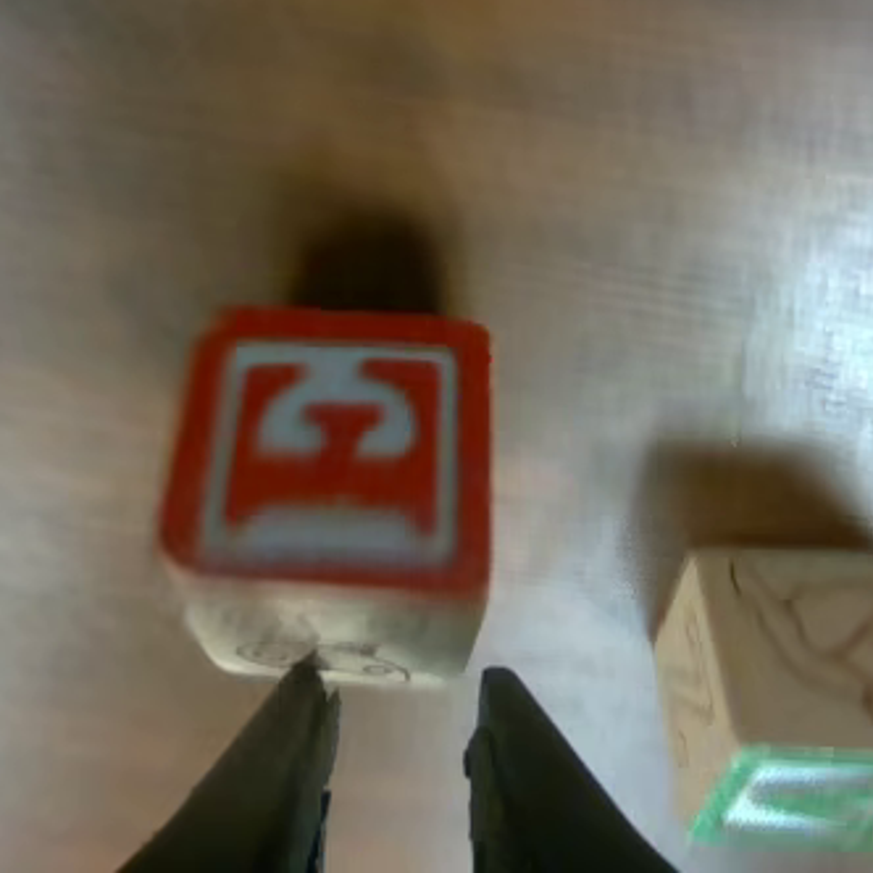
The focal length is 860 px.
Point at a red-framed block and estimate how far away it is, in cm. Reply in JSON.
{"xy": [327, 516], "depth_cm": 7.5}
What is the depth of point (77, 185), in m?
0.086
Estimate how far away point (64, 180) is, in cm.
8.6
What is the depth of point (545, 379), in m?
0.101
